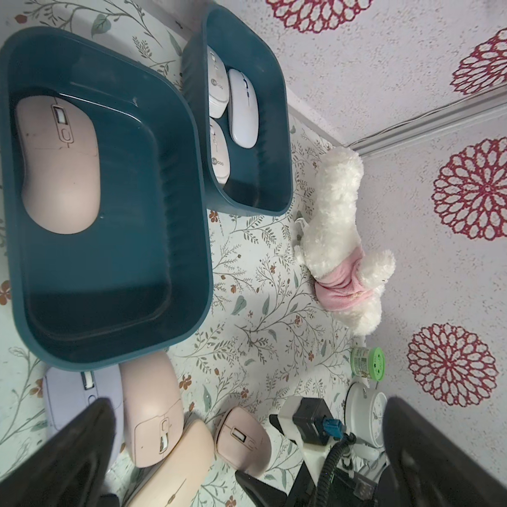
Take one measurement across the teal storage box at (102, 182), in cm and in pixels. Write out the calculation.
Physical size ≈ 24.7 cm
Endpoints: (91, 42), (117, 362)
Size in pixels = √((117 − 91)² + (362 − 42)²) = 321 px
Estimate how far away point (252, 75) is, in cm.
44.8
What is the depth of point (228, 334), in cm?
39.0
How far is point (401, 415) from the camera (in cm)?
8.5
